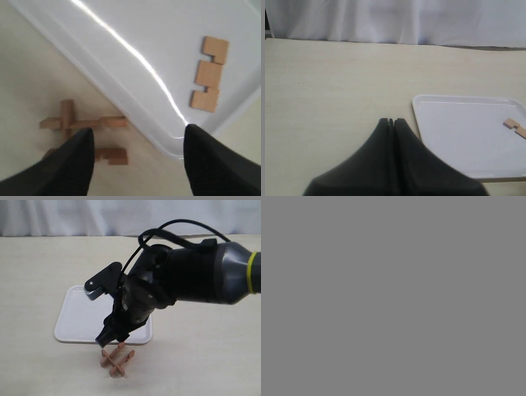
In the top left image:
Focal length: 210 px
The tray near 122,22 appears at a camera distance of 21.2 cm.
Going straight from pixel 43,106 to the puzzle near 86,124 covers 4.4 cm.
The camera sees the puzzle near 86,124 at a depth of 20.7 cm.
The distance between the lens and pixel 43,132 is 20.9 cm.
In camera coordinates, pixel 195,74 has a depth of 22.3 cm.
